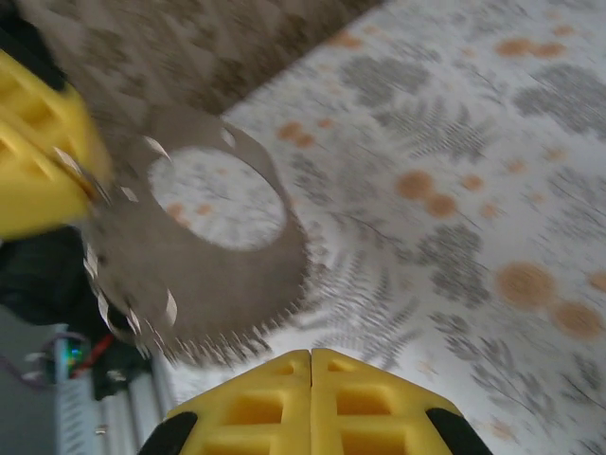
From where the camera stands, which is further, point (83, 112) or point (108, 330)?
point (108, 330)

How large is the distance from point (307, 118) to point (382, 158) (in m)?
0.153

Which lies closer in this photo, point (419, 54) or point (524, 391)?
point (524, 391)

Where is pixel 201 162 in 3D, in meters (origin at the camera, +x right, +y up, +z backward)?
(-0.160, 0.099, -0.567)

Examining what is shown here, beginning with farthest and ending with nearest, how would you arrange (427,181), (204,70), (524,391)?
1. (204,70)
2. (427,181)
3. (524,391)

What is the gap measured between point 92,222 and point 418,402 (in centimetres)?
12.0

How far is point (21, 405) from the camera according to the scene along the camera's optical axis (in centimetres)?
42.1

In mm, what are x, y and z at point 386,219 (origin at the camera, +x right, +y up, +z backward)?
(83, 8, -381)

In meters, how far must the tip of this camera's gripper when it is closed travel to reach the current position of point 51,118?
0.121

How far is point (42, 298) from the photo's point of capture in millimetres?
333

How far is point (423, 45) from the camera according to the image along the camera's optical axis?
1.742 feet

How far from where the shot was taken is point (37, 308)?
33.7 cm

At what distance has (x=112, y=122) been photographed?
2.021 ft

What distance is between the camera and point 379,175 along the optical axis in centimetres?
41.9

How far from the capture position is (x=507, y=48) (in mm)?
461

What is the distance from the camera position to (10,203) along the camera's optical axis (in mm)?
116

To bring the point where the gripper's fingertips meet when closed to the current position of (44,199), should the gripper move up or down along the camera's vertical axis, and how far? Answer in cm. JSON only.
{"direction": "up", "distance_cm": 4.4}

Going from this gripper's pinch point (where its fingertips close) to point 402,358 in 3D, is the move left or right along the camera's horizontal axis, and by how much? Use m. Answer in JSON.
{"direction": "right", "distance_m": 0.077}

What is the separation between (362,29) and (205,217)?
0.412m

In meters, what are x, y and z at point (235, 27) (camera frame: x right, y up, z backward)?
(-0.119, 0.338, -0.620)

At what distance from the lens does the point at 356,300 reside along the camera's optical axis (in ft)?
1.125

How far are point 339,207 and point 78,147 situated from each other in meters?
0.312

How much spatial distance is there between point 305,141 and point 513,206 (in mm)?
271

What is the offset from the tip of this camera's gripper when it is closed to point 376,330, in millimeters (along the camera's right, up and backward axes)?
(60, -53, -226)

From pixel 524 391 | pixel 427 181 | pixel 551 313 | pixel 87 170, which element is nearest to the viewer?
pixel 87 170

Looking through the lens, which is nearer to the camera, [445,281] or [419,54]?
[445,281]

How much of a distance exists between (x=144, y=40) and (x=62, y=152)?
21.59 inches
